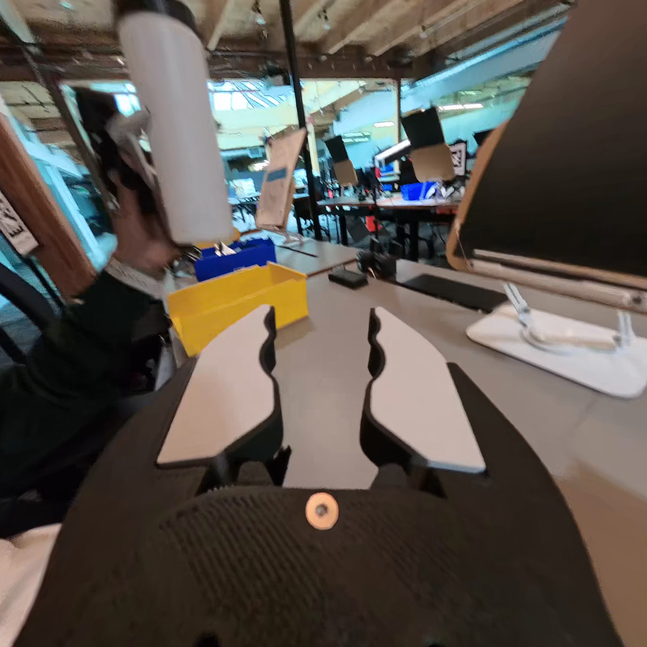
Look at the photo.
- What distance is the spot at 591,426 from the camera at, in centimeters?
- 31.7 centimeters
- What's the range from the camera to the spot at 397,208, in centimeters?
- 222.4 centimeters
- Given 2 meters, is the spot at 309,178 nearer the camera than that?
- yes
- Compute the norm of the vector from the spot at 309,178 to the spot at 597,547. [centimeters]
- 181.6 centimeters
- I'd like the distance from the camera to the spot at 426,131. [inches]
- 69.9 inches
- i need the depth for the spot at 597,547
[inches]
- 8.8 inches
